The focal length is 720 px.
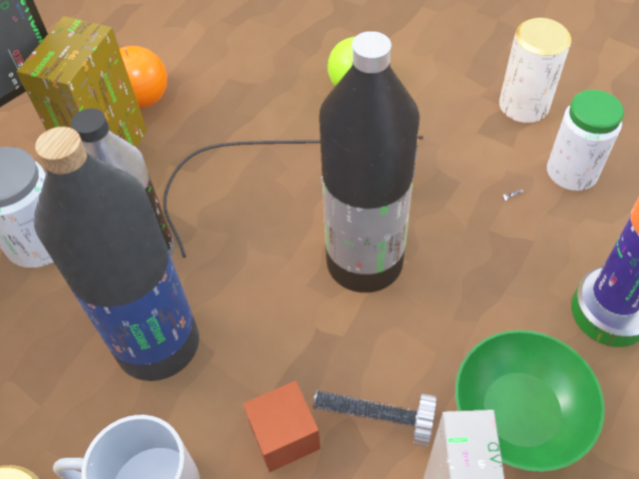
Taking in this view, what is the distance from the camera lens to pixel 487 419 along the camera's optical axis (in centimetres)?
51.6

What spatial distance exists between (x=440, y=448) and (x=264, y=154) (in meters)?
0.485

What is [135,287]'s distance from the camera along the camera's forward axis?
602mm

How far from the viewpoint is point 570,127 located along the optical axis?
791 mm

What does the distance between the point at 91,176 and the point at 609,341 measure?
0.531 meters

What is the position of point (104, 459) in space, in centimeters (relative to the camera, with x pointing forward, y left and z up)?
(64.8, 19.1, -19.6)

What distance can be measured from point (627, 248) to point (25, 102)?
2.538 ft

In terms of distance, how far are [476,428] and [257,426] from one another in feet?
0.735

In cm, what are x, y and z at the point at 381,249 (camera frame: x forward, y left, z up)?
(72.3, -6.3, -1.1)

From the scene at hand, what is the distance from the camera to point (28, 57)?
2.654 ft

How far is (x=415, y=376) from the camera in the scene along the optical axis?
0.732m

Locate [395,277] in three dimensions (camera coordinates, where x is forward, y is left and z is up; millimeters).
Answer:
(793, -85, -43)

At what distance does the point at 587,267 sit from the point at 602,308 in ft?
0.264

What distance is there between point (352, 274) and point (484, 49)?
0.442 meters

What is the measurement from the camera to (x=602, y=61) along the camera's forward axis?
0.988m

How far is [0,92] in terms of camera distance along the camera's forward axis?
2.652 feet

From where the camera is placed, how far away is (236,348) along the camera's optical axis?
75.8 centimetres

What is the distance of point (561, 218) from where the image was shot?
2.749 ft
